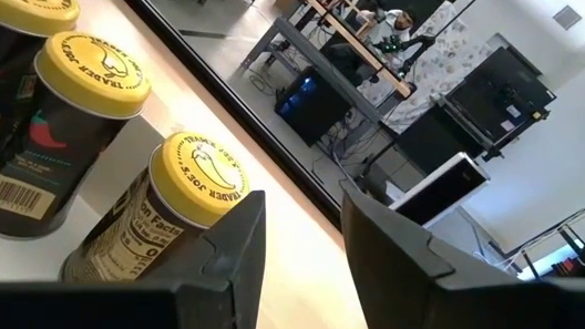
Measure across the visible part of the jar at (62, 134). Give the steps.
Real size ≈ 11.5 cm
Edges: (11, 236), (108, 43)
Size in the image = √((108 - 11)² + (236 - 43)²) = 216 px
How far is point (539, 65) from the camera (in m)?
3.50
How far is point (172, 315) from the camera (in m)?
0.04
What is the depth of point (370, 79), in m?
3.33
